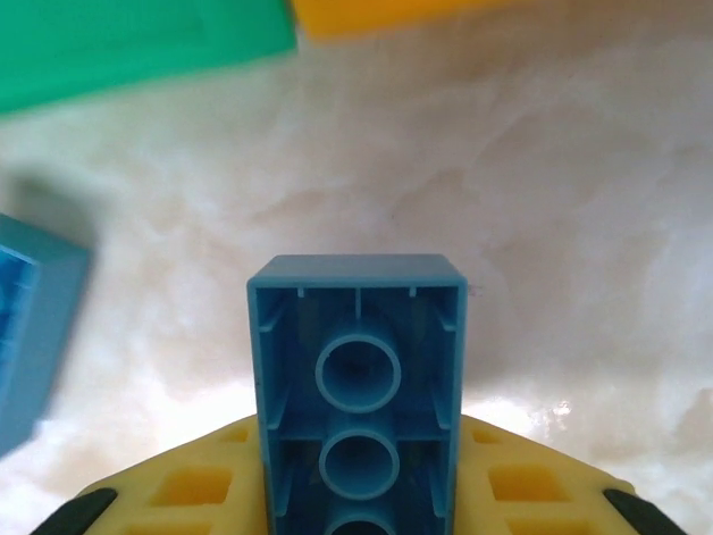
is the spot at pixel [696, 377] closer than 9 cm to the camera no
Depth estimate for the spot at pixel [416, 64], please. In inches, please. 5 in
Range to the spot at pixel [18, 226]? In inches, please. 5 in
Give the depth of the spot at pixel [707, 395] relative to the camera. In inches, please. 5 in
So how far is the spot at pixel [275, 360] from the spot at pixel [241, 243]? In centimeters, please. 6 cm
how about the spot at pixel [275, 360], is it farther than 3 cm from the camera yes
